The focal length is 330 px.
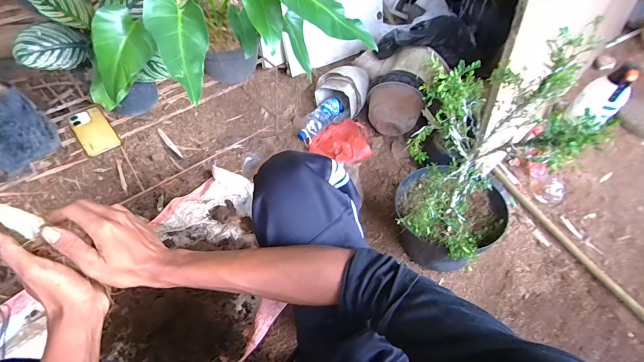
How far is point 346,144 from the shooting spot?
1193mm

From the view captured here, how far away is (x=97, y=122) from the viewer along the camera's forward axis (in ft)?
2.757

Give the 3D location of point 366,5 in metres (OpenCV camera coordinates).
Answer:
(0.220, -0.863, 1.614)

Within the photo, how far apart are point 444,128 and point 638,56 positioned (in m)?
1.584

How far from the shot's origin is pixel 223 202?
3.410ft

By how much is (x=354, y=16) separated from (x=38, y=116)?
141.5 cm

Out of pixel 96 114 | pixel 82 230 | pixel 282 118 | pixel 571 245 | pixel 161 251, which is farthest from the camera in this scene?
pixel 282 118

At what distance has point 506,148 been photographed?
671 mm

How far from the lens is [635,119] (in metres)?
1.312

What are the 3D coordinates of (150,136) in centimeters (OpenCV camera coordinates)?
(-64.6, -16.6, 123.5)

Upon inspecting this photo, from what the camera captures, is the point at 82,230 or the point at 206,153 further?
the point at 206,153

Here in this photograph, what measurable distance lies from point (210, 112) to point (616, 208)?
1.481 meters

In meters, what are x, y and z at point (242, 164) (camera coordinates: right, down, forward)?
(-0.278, -0.057, 1.154)

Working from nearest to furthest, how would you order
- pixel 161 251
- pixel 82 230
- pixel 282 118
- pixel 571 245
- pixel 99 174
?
pixel 82 230
pixel 161 251
pixel 571 245
pixel 99 174
pixel 282 118

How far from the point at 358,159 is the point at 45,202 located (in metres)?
1.020

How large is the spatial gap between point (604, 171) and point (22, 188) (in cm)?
197.8

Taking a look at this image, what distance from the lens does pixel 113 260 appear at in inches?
14.36

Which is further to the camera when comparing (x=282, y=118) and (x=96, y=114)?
(x=282, y=118)

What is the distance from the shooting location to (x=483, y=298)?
86.9cm

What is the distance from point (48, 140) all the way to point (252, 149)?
1.958 feet

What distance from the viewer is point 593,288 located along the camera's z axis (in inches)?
34.87

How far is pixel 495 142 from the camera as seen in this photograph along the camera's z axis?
99.6 cm

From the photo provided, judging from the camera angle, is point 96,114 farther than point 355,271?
Yes
